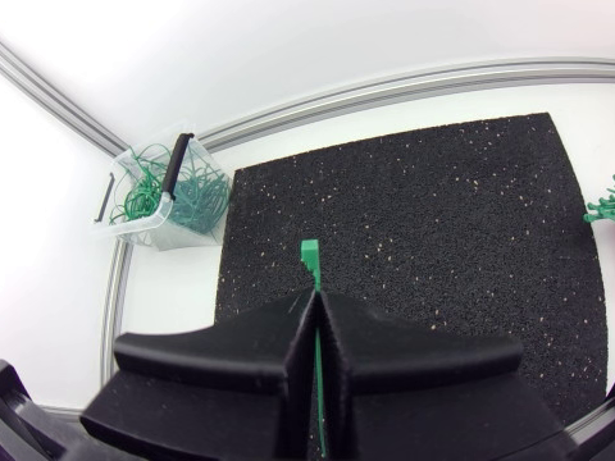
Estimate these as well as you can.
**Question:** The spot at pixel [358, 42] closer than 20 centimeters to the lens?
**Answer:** No

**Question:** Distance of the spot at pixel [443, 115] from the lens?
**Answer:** 43 centimeters

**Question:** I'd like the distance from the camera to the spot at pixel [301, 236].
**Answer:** 45 centimeters

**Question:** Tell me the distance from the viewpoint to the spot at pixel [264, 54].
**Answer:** 45 centimeters

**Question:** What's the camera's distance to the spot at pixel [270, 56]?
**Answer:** 45 centimeters

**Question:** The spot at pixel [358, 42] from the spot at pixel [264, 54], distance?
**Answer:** 17 centimeters

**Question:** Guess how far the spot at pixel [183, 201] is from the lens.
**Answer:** 46 centimeters

